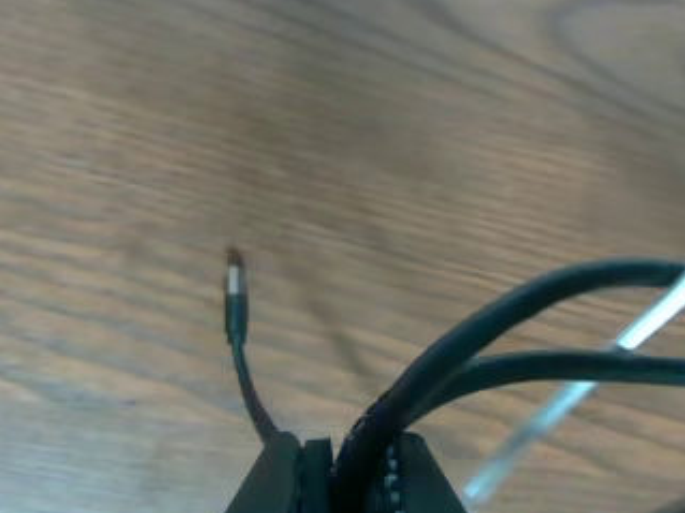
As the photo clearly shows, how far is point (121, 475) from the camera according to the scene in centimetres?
29.8

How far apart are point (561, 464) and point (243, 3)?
28.2cm

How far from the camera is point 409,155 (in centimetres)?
35.9

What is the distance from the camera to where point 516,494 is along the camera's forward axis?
34.2 centimetres

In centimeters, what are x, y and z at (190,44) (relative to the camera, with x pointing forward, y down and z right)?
(33.9, -10.5, -7.5)

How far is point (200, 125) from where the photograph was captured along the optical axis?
33.3cm

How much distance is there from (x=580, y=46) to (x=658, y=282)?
0.466 feet

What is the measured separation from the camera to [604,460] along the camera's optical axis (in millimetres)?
357

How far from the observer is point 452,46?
1.239ft

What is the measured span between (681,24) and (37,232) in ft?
1.27

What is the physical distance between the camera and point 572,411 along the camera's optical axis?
35.7 centimetres

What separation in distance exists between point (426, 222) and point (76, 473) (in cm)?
19.7

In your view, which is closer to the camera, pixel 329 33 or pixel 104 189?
pixel 104 189

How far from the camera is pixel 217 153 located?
333mm

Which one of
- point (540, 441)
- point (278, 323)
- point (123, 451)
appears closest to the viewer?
point (123, 451)

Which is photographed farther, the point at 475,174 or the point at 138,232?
the point at 475,174

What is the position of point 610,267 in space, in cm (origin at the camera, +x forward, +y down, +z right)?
(37.3, 0.5, 14.4)

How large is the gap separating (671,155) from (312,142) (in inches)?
8.43

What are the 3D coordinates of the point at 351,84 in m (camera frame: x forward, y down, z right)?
(0.357, -0.089, 0.004)

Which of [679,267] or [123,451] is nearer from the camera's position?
[123,451]

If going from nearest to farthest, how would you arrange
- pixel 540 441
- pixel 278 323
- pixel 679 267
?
pixel 278 323, pixel 540 441, pixel 679 267

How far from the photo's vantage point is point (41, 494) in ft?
0.95

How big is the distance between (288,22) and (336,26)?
0.082 feet
